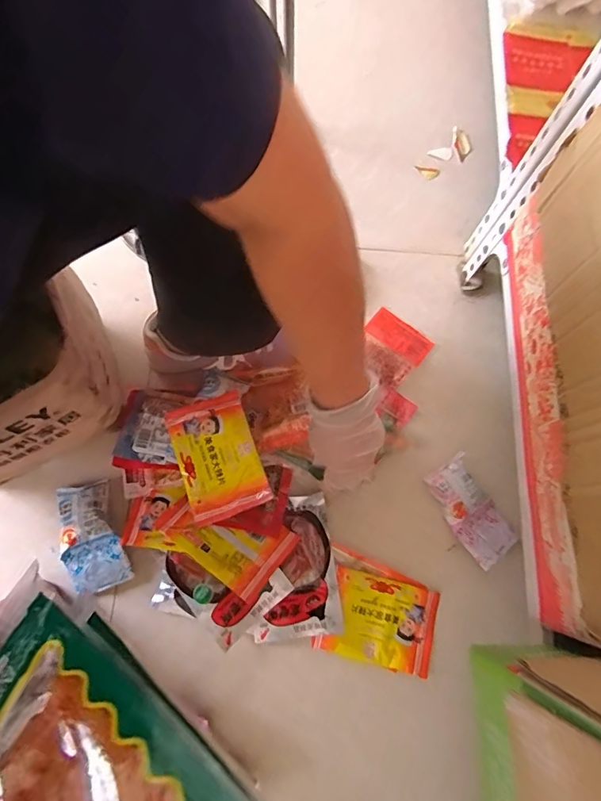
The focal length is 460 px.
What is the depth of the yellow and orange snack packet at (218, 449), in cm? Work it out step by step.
Endpoints: (196, 400), (235, 515)
Real size ≈ 16.2 cm
Size in pixels = sqrt((235 - 196)^2 + (515 - 400)^2) = 121 px
Depth = focal length * real size / size in pixels = 460 * 16.2 / 121 = 61.6 cm
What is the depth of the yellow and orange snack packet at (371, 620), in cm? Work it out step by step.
Endpoints: (311, 640), (428, 671)
Real size ≈ 15.5 cm
Size in pixels = sqrt((428 - 311)^2 + (671 - 640)^2) = 121 px
Depth = focal length * real size / size in pixels = 460 * 15.5 / 121 = 58.9 cm
